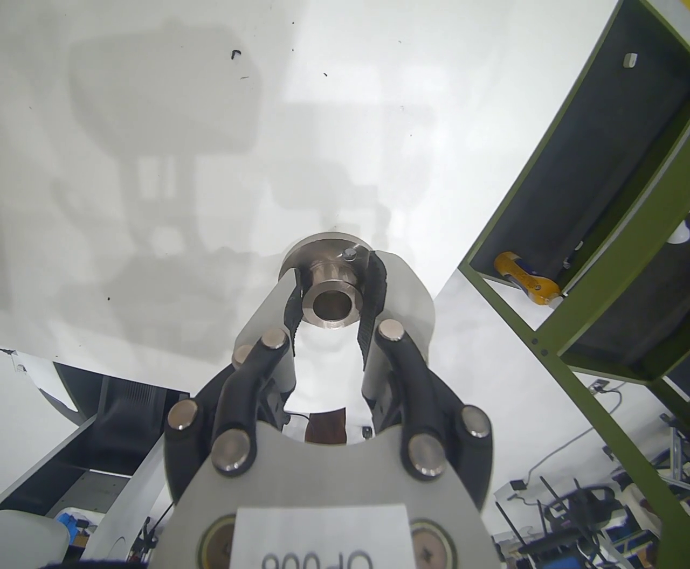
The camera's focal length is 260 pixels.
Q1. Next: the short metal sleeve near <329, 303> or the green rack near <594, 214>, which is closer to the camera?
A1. The short metal sleeve

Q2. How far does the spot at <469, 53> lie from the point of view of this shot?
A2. 8.8 cm

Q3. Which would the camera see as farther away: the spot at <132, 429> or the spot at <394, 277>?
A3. The spot at <132, 429>

